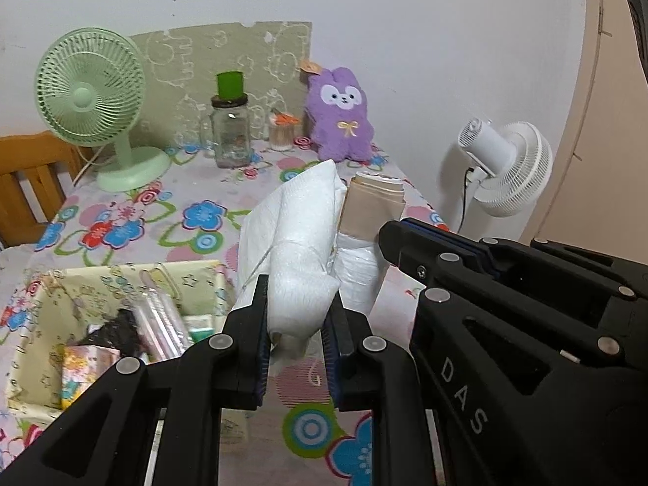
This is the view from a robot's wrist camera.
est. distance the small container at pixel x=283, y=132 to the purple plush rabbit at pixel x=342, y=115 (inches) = 5.2
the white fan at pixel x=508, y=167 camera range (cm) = 65.7
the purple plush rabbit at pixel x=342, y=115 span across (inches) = 5.4
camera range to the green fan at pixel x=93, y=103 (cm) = 38.9
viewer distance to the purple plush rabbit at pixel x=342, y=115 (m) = 0.601
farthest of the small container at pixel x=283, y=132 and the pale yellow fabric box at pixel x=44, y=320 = small container
